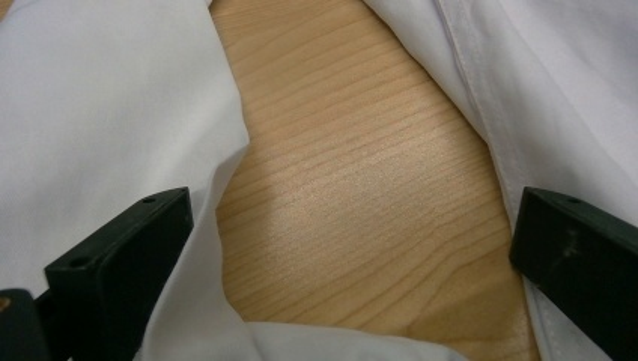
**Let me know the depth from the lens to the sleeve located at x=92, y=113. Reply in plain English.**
The camera is 9.2 cm from the sleeve located at x=92, y=113.

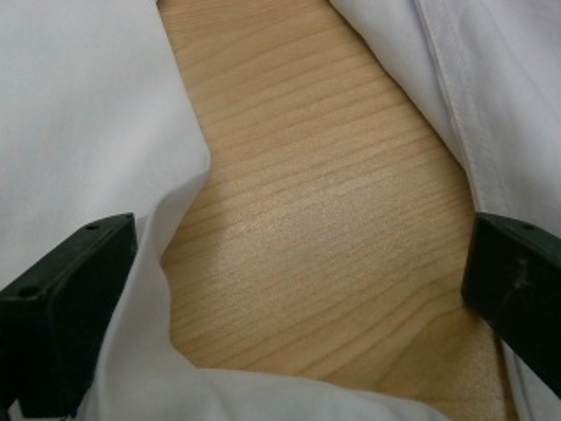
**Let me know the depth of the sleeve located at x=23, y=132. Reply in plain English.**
The camera is 9.9 cm from the sleeve located at x=23, y=132.

